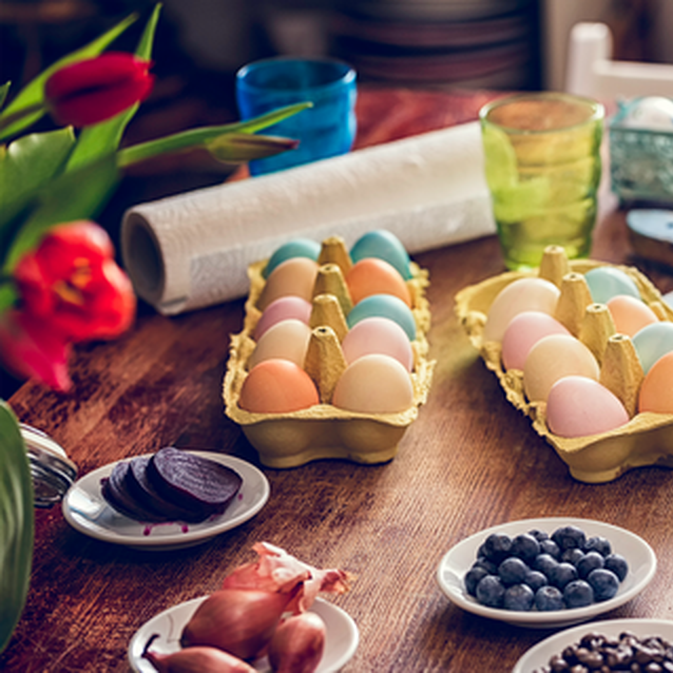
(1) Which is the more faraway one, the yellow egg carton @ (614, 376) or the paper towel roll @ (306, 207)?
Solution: paper towel roll
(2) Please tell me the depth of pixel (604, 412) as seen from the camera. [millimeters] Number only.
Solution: 928
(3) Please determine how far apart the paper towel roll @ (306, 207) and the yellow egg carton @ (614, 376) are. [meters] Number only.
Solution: 0.361
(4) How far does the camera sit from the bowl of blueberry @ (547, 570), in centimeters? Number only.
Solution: 83.6
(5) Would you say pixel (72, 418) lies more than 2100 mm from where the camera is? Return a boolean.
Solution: False
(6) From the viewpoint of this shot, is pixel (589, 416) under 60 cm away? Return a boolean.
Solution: False
